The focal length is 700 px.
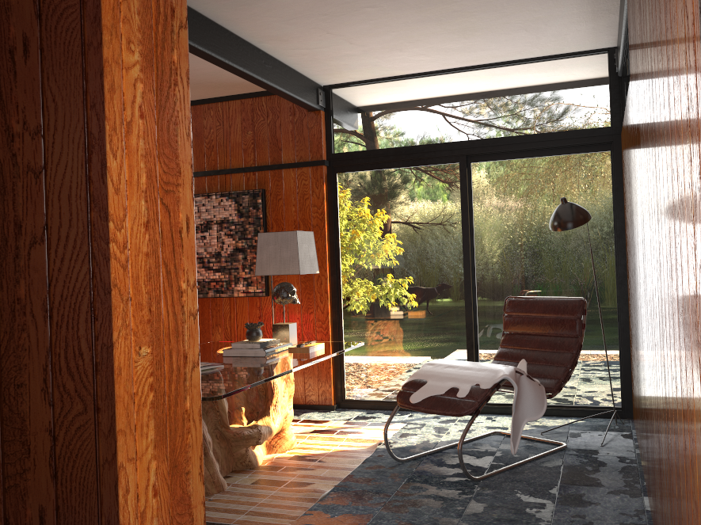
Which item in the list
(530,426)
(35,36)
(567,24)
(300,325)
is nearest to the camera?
(35,36)

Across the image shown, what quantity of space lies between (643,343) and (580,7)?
2.06 meters

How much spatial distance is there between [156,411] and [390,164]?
407cm

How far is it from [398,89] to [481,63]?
657 mm

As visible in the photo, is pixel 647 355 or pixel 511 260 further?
pixel 511 260

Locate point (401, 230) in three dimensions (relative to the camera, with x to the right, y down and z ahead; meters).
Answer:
(0.39, -0.24, 5.41)

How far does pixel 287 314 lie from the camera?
566 centimetres

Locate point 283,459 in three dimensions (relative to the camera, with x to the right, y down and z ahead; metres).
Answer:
(-0.40, 1.17, 4.16)

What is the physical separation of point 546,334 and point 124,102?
3526 millimetres

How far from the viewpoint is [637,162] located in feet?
9.82

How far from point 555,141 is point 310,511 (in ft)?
10.2

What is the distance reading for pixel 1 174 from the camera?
1198 millimetres

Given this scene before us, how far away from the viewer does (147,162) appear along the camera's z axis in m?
1.59

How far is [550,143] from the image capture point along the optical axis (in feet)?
16.5

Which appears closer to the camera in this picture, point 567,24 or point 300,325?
point 567,24

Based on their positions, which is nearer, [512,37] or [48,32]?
[48,32]

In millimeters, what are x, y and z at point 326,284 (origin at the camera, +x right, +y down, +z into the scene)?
(-188, 175, 5537)

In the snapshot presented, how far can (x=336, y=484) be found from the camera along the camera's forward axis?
3675 mm

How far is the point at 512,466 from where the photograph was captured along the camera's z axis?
12.5 ft

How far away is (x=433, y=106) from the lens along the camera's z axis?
5314 mm

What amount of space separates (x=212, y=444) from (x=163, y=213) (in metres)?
2.41

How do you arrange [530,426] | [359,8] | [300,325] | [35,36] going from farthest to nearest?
[300,325], [530,426], [359,8], [35,36]

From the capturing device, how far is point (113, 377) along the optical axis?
145cm
